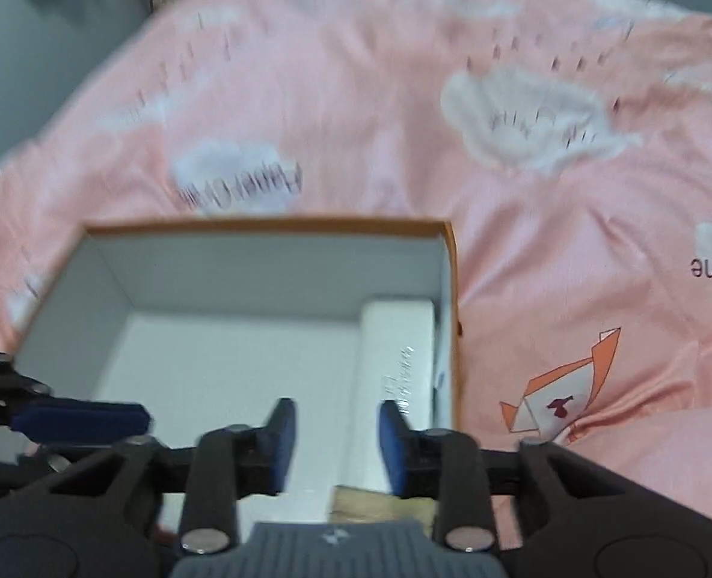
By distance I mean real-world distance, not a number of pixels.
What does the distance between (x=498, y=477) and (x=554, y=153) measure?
1.387 ft

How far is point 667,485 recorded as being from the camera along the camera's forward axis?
17.8 centimetres

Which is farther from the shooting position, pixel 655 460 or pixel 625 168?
pixel 625 168

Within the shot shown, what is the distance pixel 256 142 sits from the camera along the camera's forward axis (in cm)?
43.2

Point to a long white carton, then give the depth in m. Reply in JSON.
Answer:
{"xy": [398, 362], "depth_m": 0.321}

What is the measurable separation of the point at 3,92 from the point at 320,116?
1472 mm

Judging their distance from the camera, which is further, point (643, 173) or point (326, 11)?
point (326, 11)

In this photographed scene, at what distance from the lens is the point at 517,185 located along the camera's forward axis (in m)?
0.374

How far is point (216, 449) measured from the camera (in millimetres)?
85

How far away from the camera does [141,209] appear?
1.550ft

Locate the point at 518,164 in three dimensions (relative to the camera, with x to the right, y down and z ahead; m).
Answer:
(0.163, -0.125, 0.422)

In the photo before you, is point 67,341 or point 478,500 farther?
point 67,341

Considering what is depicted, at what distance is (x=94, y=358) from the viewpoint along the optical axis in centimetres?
35.0

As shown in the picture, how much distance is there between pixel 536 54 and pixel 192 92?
432 mm

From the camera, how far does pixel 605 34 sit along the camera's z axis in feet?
1.820

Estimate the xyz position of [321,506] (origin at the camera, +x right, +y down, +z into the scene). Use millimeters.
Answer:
(-23, 151, 288)

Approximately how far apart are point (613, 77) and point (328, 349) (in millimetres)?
474

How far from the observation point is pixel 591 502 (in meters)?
0.061
